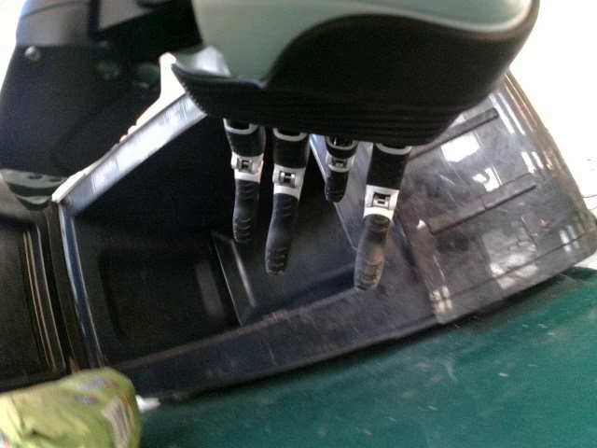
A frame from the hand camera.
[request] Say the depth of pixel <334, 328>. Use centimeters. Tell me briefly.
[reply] 20.7 cm from the camera.
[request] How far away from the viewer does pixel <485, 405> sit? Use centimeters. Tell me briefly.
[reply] 7.7 cm or so.
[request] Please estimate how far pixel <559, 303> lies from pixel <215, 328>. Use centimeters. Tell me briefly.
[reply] 44.8 cm
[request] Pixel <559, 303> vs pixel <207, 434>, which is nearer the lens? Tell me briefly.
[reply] Pixel <559, 303>, by the look of it.
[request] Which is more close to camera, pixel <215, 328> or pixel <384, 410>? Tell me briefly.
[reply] It looks like pixel <384, 410> is nearer.
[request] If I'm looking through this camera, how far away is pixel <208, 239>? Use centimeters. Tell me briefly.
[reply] Depth: 54.5 cm.
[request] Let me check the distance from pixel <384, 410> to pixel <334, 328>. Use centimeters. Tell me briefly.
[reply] Estimated: 10.0 cm.
